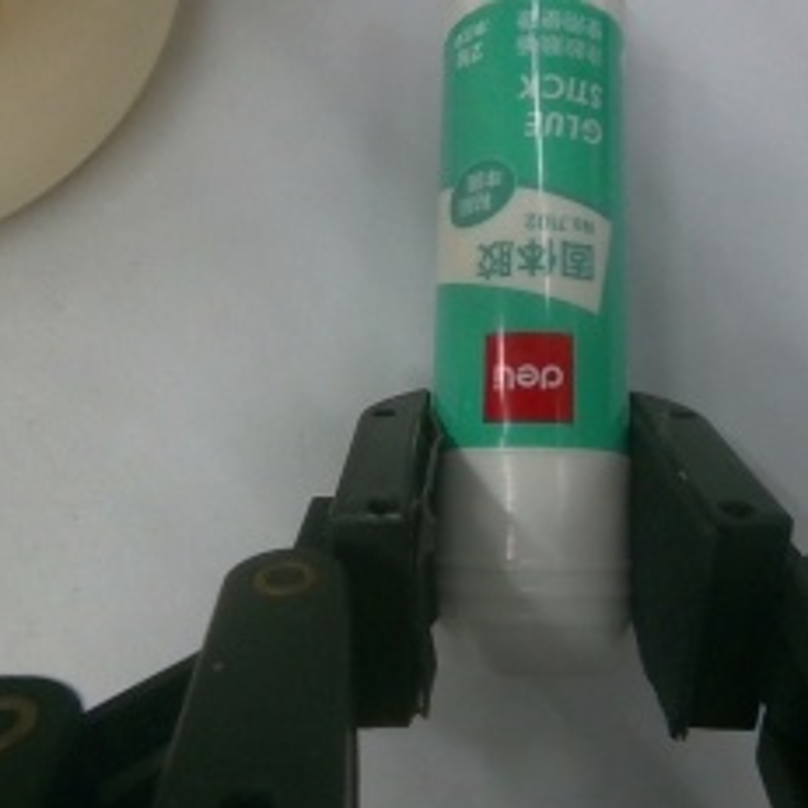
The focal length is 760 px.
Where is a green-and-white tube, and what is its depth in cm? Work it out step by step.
Position in the image: (529, 295)
Edges: (438, 335), (624, 335)
Span in the image = 624 - 438 = 186 px
Physical span: about 2.2 cm
Distance = focal length * physical span / span in the image = 760 * 2.2 / 186 = 9.0 cm
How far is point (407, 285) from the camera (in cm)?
12.0
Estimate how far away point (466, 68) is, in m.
0.095
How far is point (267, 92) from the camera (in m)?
0.123
